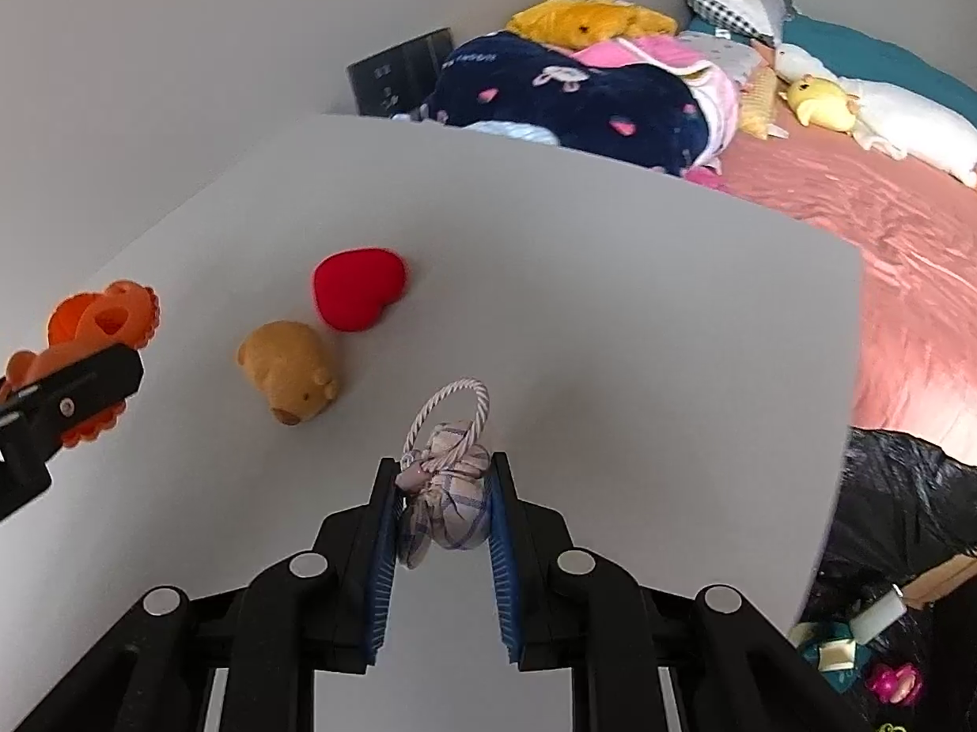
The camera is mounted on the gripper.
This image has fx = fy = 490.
**Who's closer to the camera, the red heart or the small checked cloth pouch?
a: the red heart
b: the small checked cloth pouch**
b

**The navy blanket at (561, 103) — depth?
a: 39.9 cm
b: 19.0 cm
c: 4.3 cm
d: 9.1 cm**
a

**How much is the width of the red heart?
a: 13.0 cm
b: 2.7 cm
c: 7.7 cm
d: 4.6 cm**
d

